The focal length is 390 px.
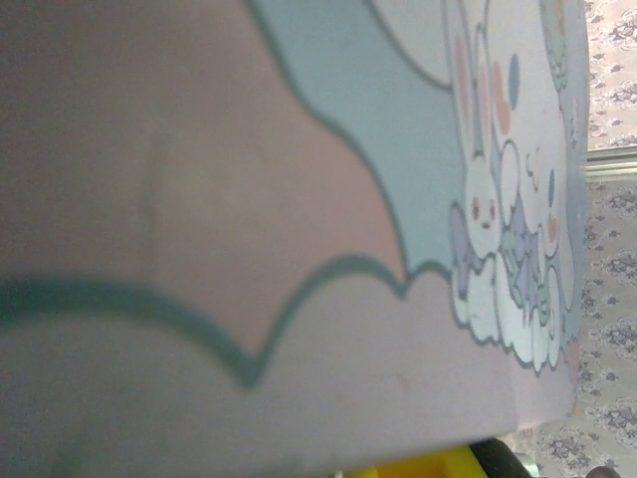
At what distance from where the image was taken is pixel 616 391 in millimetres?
544

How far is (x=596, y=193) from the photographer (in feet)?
2.227

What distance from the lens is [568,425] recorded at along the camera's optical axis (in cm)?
55.4

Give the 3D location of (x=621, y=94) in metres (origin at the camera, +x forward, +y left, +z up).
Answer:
(0.566, -0.437, 0.213)

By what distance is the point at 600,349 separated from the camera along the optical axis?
57.5 centimetres

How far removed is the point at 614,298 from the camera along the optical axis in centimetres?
59.5

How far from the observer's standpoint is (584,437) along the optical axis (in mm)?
540

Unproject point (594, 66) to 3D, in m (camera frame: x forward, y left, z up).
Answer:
(0.537, -0.377, 0.241)

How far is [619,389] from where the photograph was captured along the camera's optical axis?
1.781 feet

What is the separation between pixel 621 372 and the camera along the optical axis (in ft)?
1.805

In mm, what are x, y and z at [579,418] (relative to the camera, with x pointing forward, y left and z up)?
(551, -366, -255)

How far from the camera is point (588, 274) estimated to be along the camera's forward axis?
0.628 m
